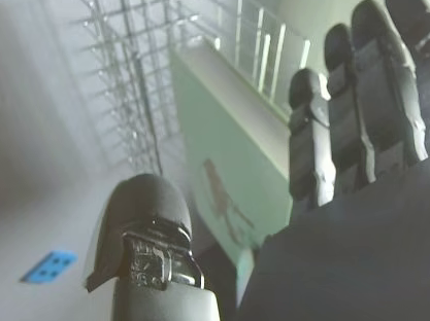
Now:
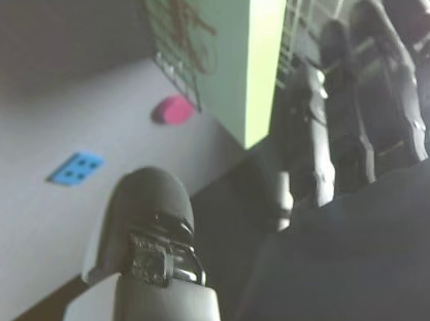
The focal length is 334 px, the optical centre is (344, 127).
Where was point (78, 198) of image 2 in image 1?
[51, 294]
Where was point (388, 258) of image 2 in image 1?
on the gripper
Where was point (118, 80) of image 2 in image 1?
[94, 184]
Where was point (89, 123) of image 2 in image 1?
[65, 224]
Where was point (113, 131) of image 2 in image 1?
[88, 228]
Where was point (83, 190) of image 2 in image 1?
[55, 287]
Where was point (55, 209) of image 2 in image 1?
[26, 308]
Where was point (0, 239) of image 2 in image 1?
out of view
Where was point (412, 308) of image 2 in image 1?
on the gripper
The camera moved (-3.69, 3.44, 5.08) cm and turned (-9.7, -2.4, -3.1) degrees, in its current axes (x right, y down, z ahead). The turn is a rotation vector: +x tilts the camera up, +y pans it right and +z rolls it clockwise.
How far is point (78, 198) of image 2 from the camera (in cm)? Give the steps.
In image 1: (51, 294)
Lens distortion: too large to triangulate
Depth ~ 45.6 cm
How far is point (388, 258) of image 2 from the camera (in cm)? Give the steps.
In image 1: it moves with the camera, so can't triangulate
Depth ~ 6.8 cm
